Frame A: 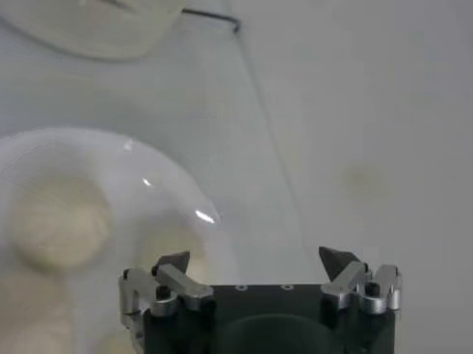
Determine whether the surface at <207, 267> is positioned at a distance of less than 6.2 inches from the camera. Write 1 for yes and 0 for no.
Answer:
0
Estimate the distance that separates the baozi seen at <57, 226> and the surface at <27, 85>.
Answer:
Roughly 5.6 inches.
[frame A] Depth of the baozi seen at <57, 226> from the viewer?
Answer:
Roughly 11.0 inches.
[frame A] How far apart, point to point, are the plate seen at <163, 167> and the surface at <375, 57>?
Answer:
Roughly 14.6 inches.
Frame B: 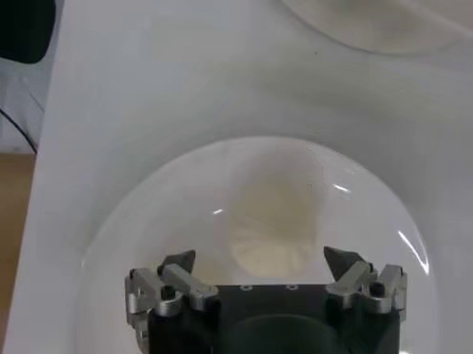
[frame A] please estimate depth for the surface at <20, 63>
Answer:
Roughly 12.2 inches.
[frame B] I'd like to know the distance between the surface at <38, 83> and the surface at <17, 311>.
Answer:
Roughly 25.5 inches.
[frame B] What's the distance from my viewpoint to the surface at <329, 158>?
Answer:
Roughly 10.5 inches.
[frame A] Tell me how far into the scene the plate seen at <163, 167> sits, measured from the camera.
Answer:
Roughly 14.2 inches.
